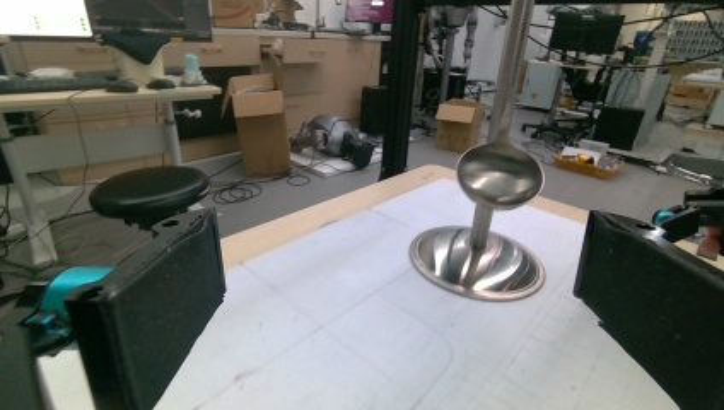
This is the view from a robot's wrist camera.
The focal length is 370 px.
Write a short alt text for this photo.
Robot gripper facing shiny metal utensil in a lab
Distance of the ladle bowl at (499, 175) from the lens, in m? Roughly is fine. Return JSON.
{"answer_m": 0.3}
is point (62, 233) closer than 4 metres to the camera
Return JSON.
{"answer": true}
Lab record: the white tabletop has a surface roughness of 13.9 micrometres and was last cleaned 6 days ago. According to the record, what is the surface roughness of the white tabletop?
The surface roughness of the white tabletop is 13.9 micrometres.
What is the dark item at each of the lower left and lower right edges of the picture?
They are the black fingers of a gripper.
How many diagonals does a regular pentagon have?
A regular pentagon has five diagonals.
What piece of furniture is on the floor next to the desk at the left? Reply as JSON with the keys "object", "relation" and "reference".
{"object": "black stool", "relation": "next to", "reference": "desk"}
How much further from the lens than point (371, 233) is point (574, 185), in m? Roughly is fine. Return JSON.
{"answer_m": 2.0}
